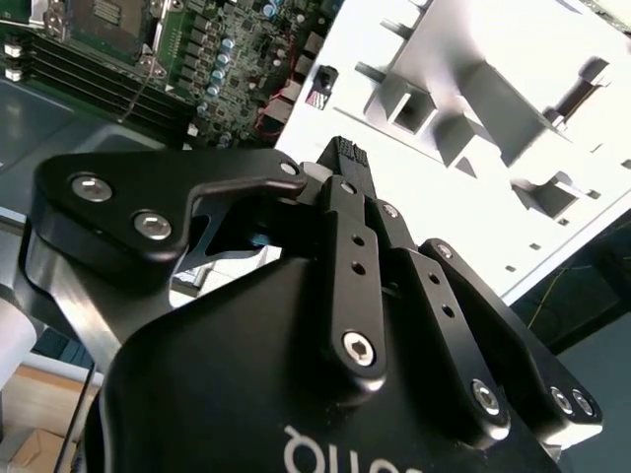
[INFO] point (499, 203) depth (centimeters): 41
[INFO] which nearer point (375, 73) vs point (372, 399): point (372, 399)
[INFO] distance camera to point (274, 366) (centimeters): 7
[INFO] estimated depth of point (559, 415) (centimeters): 8
